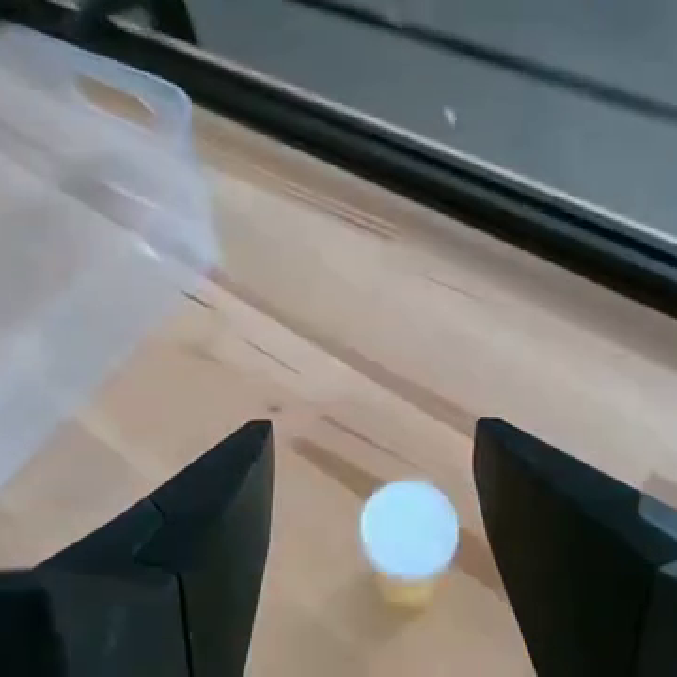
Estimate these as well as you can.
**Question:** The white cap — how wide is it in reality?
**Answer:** 1 inch

